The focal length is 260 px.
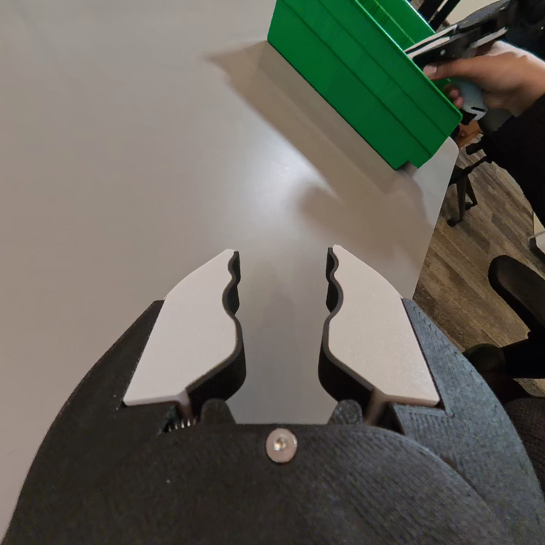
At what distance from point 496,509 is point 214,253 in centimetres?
19.1

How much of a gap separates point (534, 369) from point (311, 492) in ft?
1.622

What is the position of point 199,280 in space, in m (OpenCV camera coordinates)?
(-0.029, 0.003, 0.104)

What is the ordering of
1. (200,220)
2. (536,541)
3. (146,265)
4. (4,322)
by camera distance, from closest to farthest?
(536,541) → (4,322) → (146,265) → (200,220)

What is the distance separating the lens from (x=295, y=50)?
35.0 cm

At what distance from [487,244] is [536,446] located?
2.386 m

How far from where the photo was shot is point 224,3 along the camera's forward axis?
13.92 inches

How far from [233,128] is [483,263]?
2268 mm

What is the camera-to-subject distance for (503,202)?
2.542m

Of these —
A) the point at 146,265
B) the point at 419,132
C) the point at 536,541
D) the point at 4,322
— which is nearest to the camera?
the point at 536,541

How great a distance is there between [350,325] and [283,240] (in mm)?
167

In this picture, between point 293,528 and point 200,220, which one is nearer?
point 293,528

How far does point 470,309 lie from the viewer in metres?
1.553

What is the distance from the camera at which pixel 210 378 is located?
0.067m

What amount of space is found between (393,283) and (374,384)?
0.801 feet

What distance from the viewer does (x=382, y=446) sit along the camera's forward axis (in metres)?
0.049

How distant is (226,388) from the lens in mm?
73

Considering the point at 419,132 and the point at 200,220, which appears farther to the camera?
the point at 419,132

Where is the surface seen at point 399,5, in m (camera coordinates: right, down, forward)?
(0.202, -0.426, 0.397)

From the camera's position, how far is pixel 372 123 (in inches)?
13.88

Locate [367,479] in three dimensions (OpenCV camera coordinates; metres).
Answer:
(0.017, 0.036, 0.045)

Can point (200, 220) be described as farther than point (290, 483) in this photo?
Yes

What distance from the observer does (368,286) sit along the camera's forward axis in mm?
95
